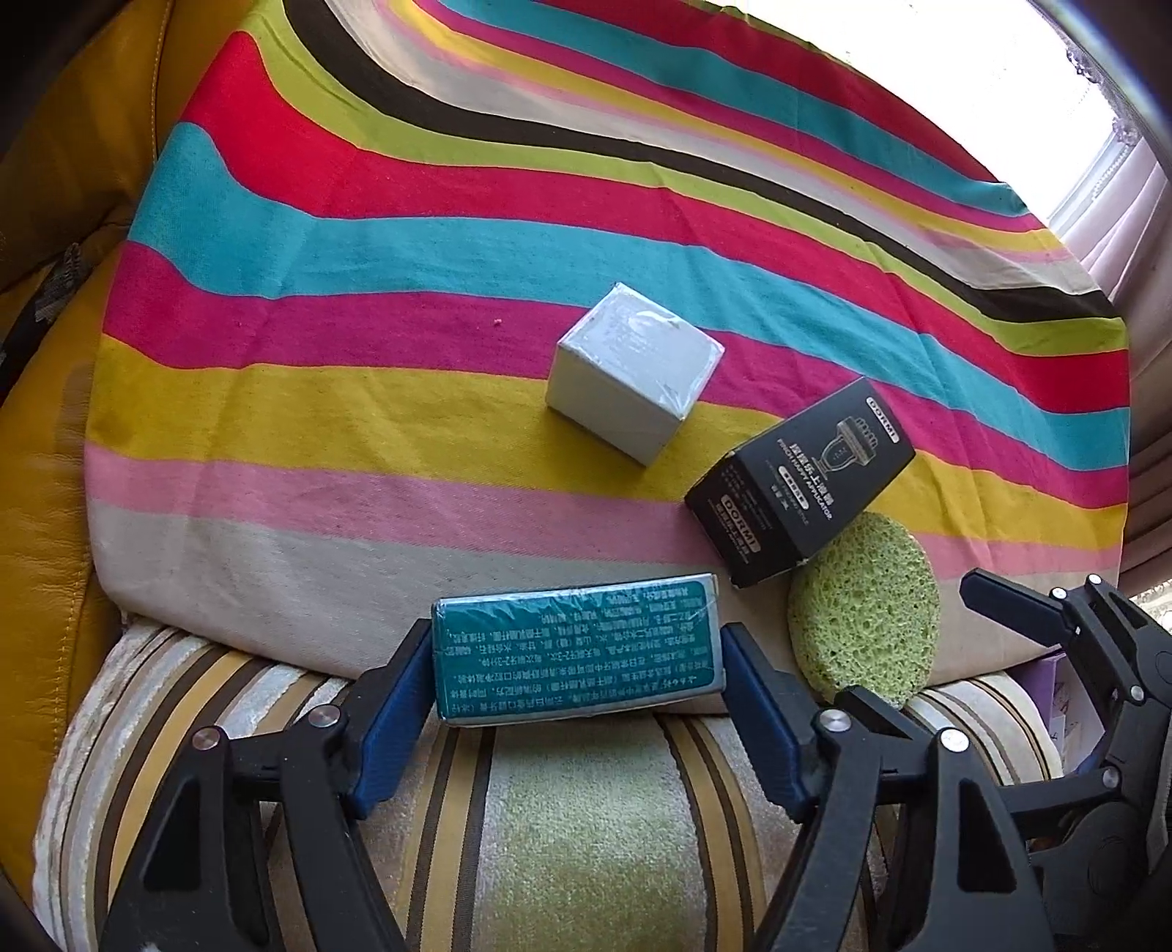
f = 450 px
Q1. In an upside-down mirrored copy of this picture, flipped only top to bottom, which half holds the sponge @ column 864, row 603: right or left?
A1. right

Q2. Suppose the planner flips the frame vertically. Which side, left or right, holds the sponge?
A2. right

